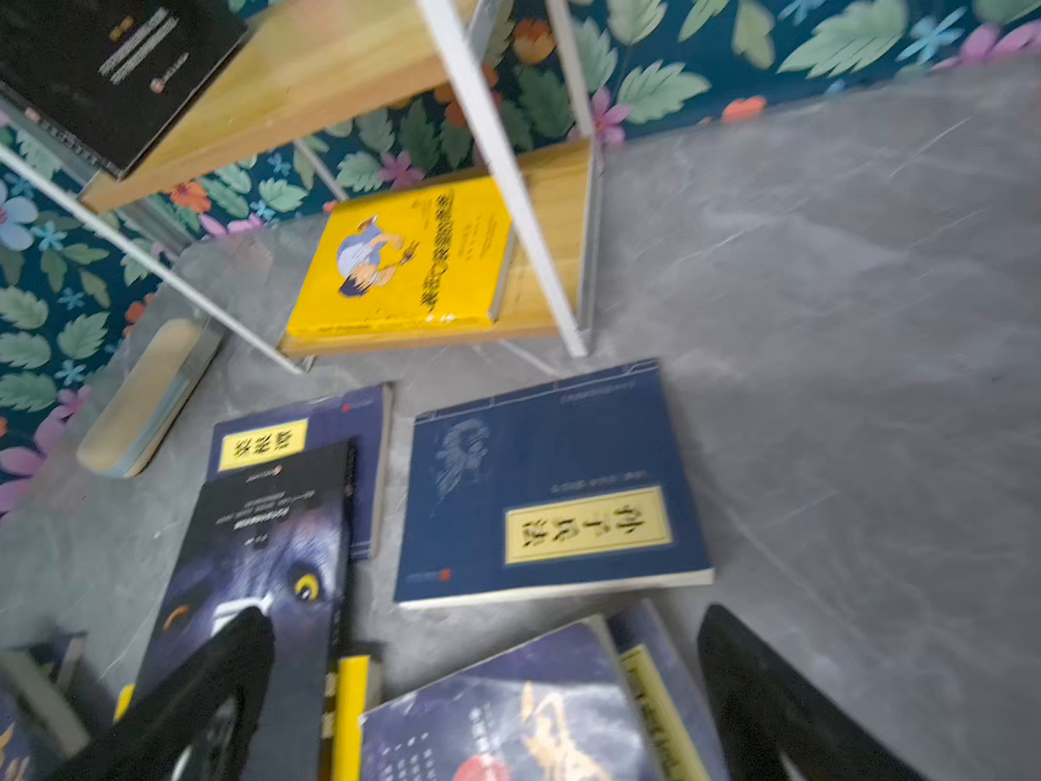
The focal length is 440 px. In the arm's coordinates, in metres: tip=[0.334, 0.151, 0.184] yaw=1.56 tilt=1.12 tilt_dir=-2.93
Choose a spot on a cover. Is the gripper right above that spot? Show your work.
Cover: pixel (535, 714)
Where the gripper would land: (597, 666)
Error right in the image ≈ -0.033 m
Error up in the image ≈ -0.016 m
Image right, in the arm's axes = (cos(yaw), sin(yaw)) = (cos(1.56), sin(1.56)) = (0.011, 1.000)
Image up, in the arm's axes = (-sin(yaw), cos(yaw)) = (-1.000, 0.011)
Move = error right × image right + error up × image up = -0.033 × (0.011, 1.000) + (-0.016) × (-1.000, 0.011) = (0.016, -0.033) m
New position = tip + move = (0.334, 0.151) + (0.016, -0.033) = (0.350, 0.118) m
Length of the move = √(0.016² + (-0.033)²) = 0.037 m
Lined up (within 0.02 m)? 0.037 ≥ 0.02, so no
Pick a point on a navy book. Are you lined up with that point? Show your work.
Navy book: pixel (548, 492)
Where the gripper would land: (597, 666)
Error right in the image ≈ -0.021 m
Error up in the image ≈ 0.088 m
Image right, in the arm's axes = (cos(yaw), sin(yaw)) = (cos(1.56), sin(1.56)) = (0.011, 1.000)
Image up, in the arm's axes = (-sin(yaw), cos(yaw)) = (-1.000, 0.011)
Move = error right × image right + error up × image up = -0.021 × (0.011, 1.000) + 0.088 × (-1.000, 0.011) = (-0.088, -0.020) m
New position = tip + move = (0.334, 0.151) + (-0.088, -0.020) = (0.246, 0.131) m
Length of the move = √((-0.088)² + (-0.020)²) = 0.090 m
Lined up (within 0.02 m)? 0.090 ≥ 0.02, so no
